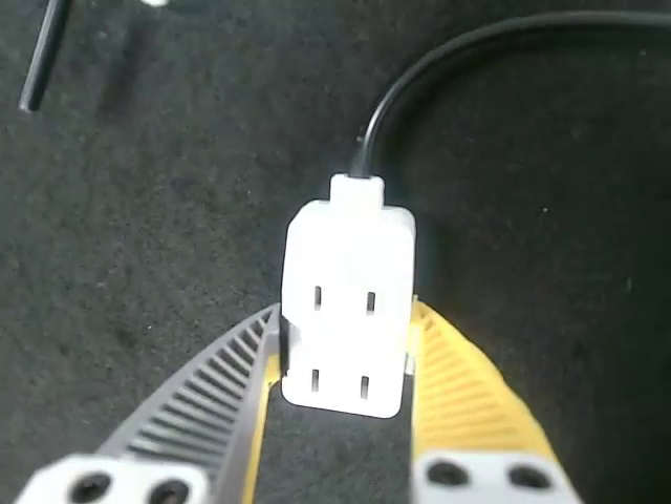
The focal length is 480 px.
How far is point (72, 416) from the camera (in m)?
0.146
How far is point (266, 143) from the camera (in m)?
0.118
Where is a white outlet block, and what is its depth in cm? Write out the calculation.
Pixel: (350, 285)
Endpoints: (334, 409), (358, 176)
Apparent span = √((358 - 334)² + (409 - 176)²) = 234 px
Real span ≈ 5.6 cm
Depth = focal length · real span / apparent span = 480 · 5.6 / 234 = 11.5 cm
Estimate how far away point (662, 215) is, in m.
0.115
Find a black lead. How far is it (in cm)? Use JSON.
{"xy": [408, 77], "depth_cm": 10.9}
